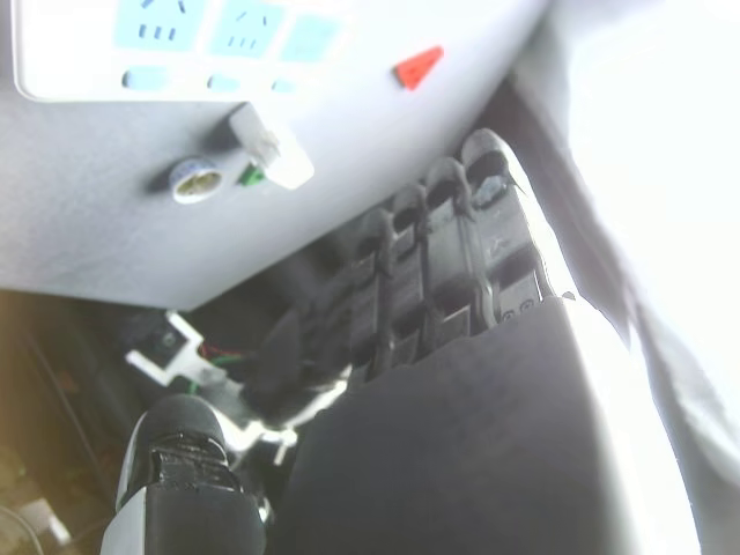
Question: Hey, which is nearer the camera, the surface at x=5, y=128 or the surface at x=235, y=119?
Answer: The surface at x=5, y=128.

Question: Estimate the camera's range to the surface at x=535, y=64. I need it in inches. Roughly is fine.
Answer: 21 in.

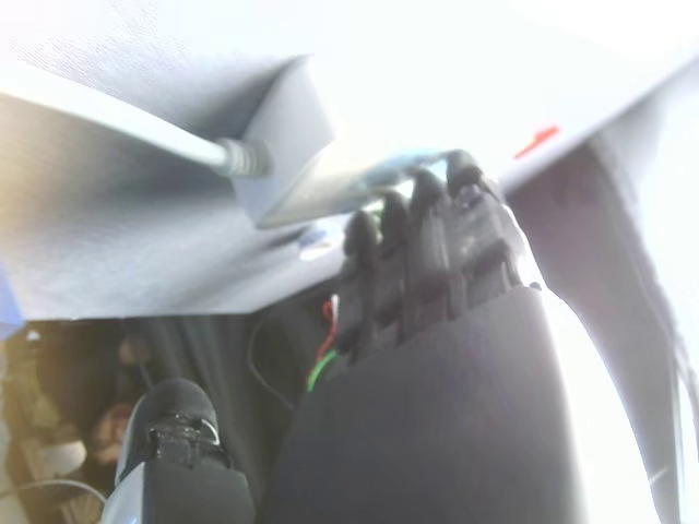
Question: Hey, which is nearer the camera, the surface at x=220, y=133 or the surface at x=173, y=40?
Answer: The surface at x=173, y=40.

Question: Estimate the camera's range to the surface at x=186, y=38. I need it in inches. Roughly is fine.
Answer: 3 in.

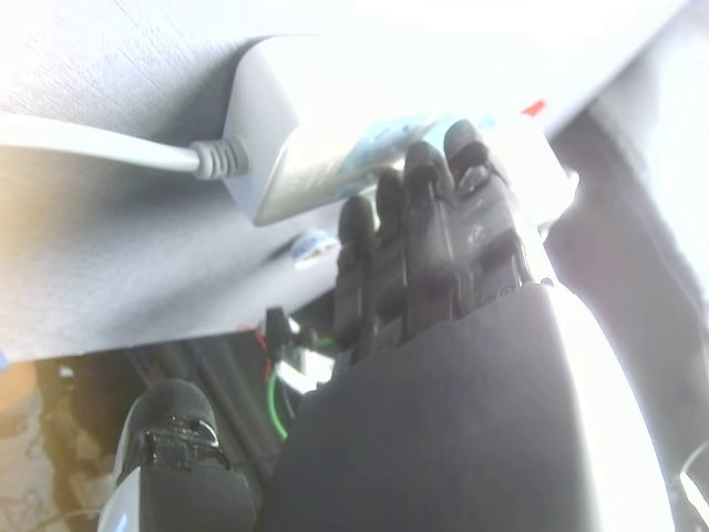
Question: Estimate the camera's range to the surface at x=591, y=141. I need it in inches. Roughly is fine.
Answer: 23 in.

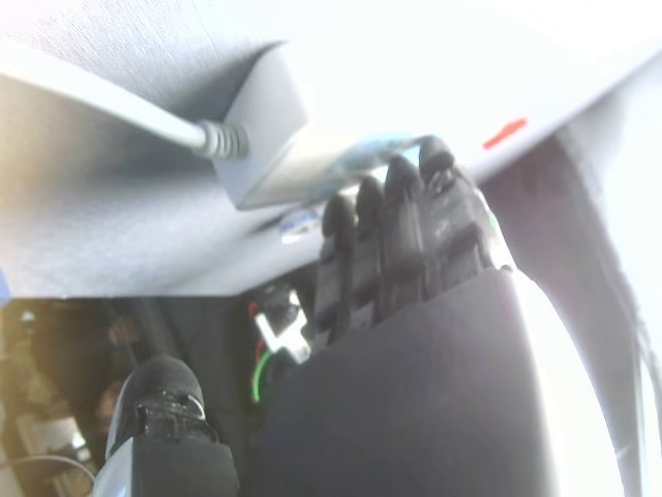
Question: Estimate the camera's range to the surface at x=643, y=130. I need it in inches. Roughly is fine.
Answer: 17 in.

